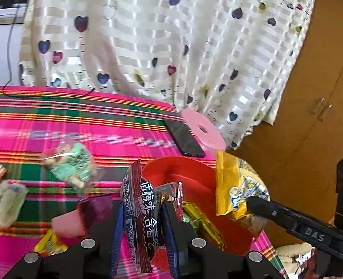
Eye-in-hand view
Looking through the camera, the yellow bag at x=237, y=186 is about 0.191 m away.
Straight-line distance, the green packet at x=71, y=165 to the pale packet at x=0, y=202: 0.124 m.
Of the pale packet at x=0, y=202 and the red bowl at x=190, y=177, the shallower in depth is the pale packet.
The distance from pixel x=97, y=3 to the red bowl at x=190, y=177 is 0.577 m.
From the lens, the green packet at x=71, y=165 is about 0.254 m away.
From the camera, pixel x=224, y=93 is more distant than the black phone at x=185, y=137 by 0.392 m.
